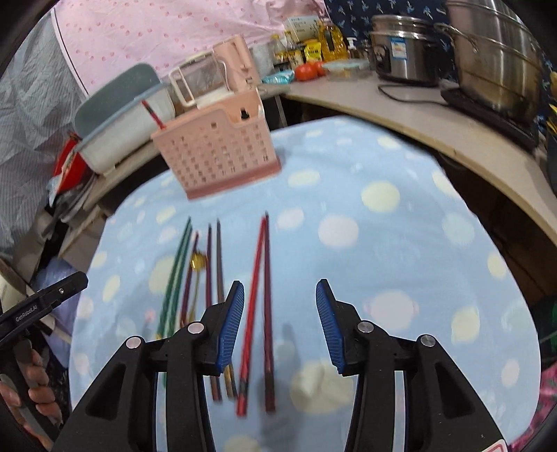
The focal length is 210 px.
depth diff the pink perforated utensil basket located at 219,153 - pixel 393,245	4.1 in.
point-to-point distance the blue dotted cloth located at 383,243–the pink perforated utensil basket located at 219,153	10.5 in.
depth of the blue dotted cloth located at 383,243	8.5 in.
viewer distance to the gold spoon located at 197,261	10.2 in.
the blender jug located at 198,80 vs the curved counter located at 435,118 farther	The blender jug.
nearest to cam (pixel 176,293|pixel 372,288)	Pixel 372,288.
